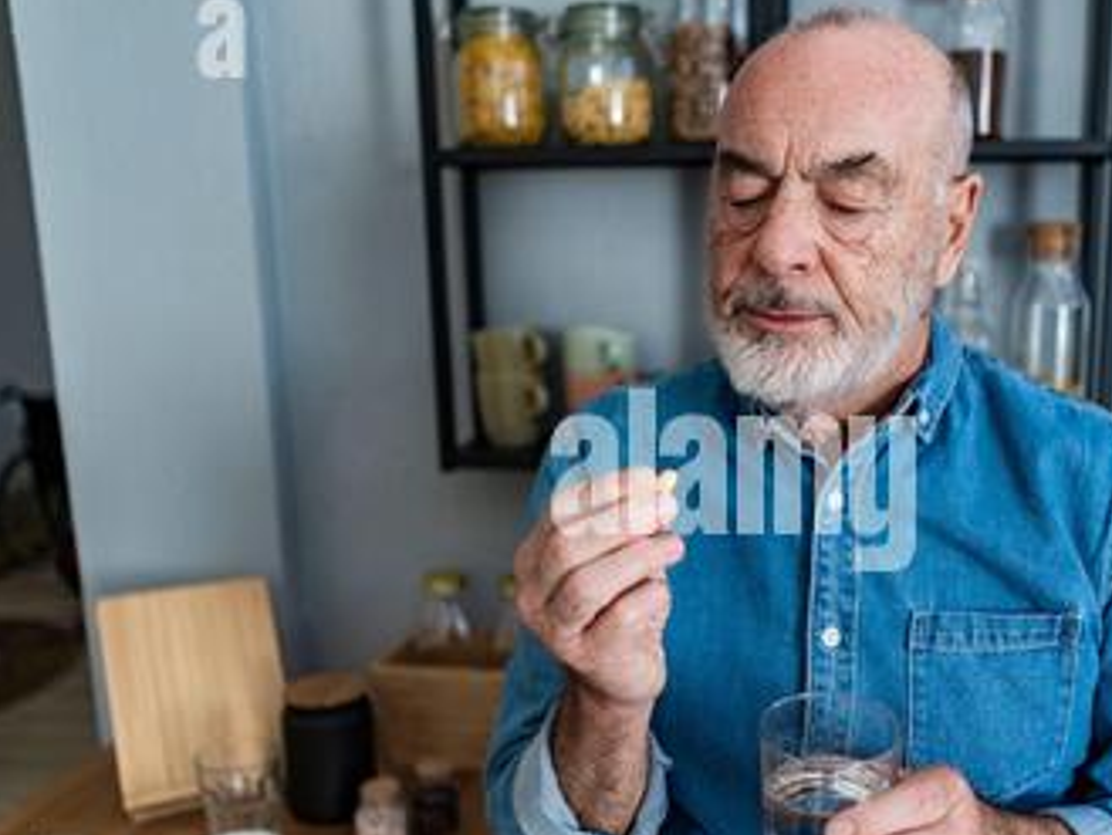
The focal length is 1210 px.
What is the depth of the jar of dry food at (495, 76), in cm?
122.7
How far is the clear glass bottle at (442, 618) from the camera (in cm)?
141.0
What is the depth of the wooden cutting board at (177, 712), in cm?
127.9
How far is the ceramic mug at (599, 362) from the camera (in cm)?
130.6
